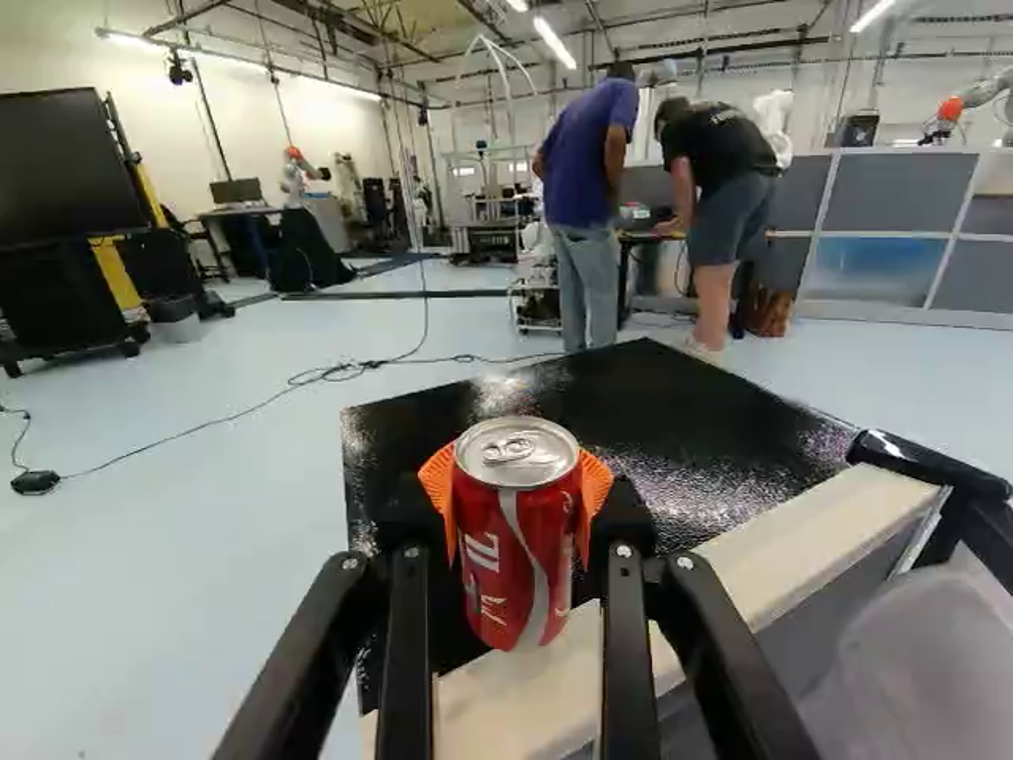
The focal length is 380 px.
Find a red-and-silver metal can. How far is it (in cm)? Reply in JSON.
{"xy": [515, 463], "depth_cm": 16.4}
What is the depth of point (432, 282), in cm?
512.5
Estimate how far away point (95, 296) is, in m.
2.929
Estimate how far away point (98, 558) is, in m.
1.249
